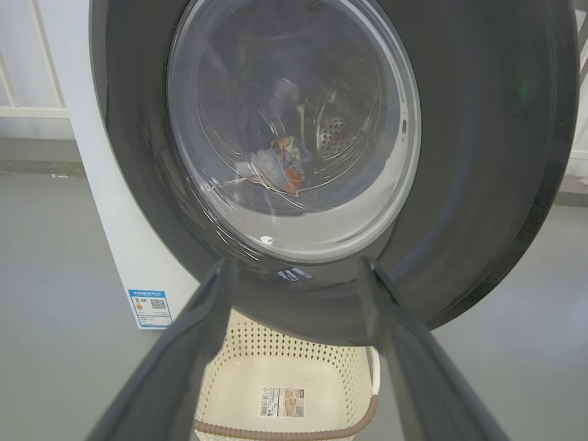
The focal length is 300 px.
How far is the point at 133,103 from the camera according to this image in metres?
0.341

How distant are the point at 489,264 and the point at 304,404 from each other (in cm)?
42.4

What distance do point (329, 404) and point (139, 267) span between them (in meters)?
0.399

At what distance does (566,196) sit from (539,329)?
0.936 m

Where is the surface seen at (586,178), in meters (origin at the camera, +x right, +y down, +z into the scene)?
(1.417, -0.203, 1.340)

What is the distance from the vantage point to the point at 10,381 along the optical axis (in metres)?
0.509

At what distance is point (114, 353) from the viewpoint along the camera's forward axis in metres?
0.571

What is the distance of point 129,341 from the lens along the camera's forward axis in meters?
0.595

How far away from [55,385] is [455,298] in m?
0.648

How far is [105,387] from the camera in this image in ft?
1.698

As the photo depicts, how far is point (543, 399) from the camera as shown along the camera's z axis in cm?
53.0

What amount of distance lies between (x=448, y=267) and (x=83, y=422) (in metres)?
0.584

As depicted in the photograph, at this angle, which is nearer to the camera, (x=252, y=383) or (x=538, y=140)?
(x=538, y=140)

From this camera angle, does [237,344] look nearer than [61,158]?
Yes

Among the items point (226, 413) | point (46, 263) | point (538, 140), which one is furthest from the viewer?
point (46, 263)

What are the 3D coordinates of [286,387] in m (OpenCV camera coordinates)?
(-0.013, 0.298, 0.532)

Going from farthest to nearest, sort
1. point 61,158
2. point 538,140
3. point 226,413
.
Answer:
1. point 61,158
2. point 226,413
3. point 538,140

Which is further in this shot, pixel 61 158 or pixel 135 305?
pixel 61 158

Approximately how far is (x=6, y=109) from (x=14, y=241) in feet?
1.772

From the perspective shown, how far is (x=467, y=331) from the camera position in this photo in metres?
0.660

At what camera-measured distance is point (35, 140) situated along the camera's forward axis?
114.1cm

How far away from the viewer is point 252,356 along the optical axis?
0.573 meters

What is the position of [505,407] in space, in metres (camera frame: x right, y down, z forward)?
(0.382, 0.340, 0.516)
